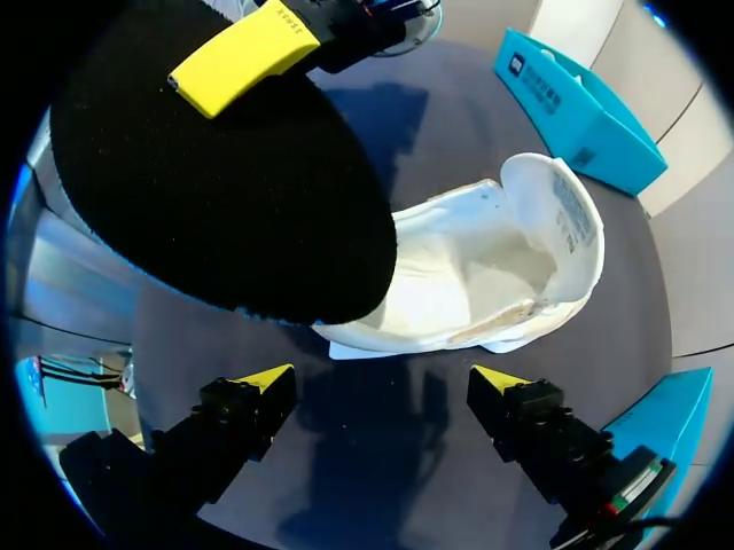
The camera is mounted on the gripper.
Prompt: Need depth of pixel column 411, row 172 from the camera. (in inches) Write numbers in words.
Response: Ten inches.

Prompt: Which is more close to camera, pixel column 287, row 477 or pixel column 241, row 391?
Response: Pixel column 241, row 391.

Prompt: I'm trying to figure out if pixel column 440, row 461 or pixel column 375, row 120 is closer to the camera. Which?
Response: Pixel column 440, row 461.

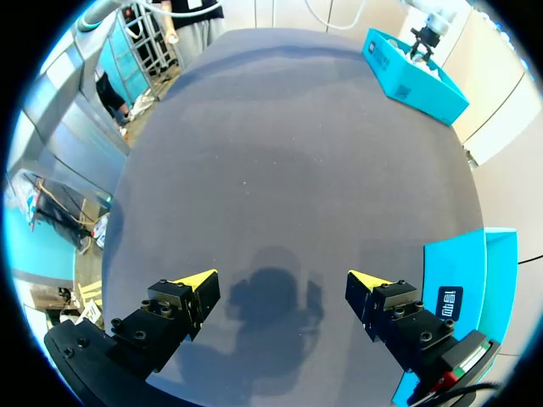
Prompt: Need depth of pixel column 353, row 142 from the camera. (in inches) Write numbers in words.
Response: Twelve inches.

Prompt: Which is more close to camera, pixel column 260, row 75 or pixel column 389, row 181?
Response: Pixel column 389, row 181.

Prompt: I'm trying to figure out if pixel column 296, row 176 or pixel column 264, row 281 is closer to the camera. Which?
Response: Pixel column 264, row 281.

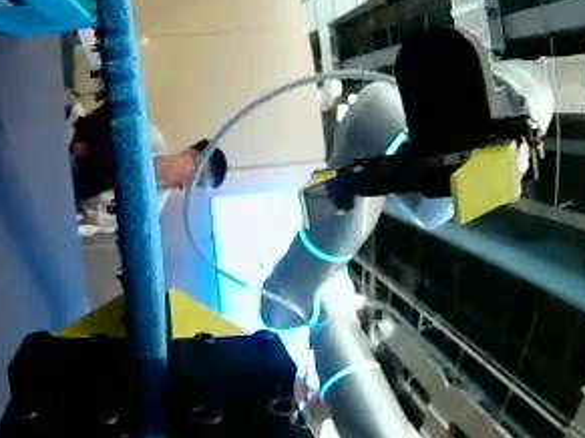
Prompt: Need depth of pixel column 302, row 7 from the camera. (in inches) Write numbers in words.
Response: Ninety-four inches.

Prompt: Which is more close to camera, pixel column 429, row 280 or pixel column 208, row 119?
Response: Pixel column 208, row 119.

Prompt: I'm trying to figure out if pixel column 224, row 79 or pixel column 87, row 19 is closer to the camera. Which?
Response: Pixel column 87, row 19.

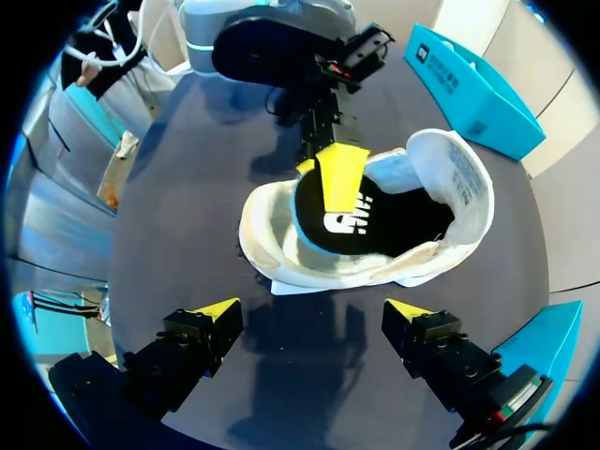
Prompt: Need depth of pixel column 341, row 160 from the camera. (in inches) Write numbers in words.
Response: Four inches.

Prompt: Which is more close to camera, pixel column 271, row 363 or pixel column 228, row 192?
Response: Pixel column 271, row 363.

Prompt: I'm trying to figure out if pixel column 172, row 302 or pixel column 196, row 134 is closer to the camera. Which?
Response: Pixel column 172, row 302.

